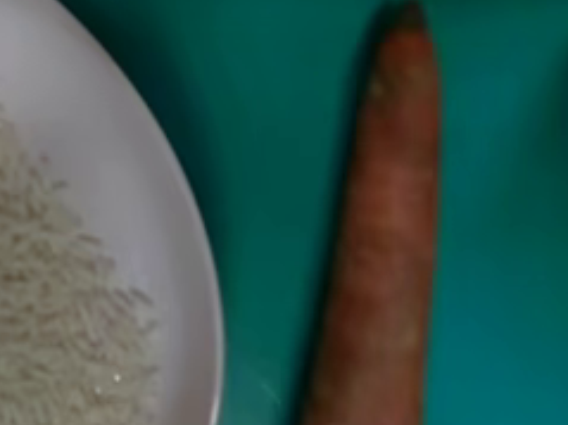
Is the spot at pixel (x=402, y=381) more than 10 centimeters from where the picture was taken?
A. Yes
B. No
A.
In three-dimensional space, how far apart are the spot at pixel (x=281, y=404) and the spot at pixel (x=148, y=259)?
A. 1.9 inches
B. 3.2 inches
A.
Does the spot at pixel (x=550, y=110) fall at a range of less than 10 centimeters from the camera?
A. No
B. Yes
A.
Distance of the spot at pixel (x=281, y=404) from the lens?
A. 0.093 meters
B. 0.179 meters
B.
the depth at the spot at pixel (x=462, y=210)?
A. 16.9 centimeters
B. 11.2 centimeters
A.
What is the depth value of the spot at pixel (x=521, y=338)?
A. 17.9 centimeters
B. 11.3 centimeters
A.
